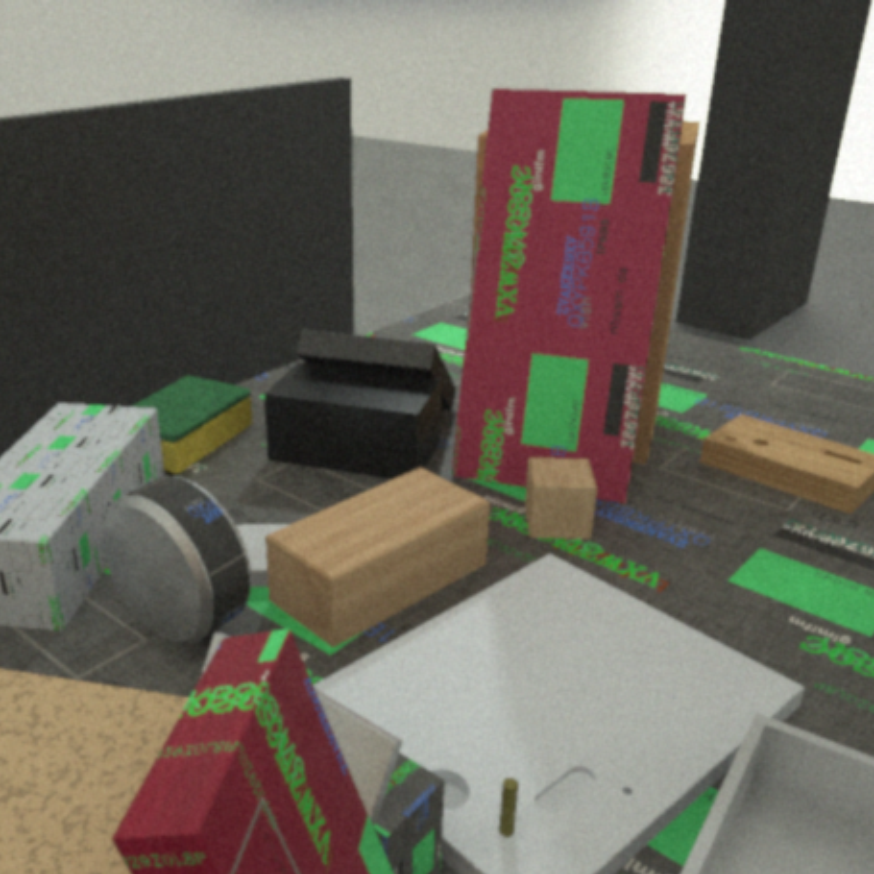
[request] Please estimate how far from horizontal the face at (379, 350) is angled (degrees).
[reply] about 49 deg
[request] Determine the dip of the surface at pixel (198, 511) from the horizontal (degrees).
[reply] about 30 deg
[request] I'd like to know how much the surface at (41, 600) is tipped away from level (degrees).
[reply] about 90 deg
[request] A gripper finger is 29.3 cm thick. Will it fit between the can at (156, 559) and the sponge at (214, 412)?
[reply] no
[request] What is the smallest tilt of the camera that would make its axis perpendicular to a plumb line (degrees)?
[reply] about 26 deg
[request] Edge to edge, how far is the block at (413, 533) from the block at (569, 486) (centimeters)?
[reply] about 4.4 cm
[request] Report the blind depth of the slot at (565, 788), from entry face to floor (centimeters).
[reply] about 0.3 cm
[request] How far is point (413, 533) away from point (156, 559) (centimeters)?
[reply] about 13.8 cm
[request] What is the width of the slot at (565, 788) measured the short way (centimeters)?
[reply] about 1.1 cm
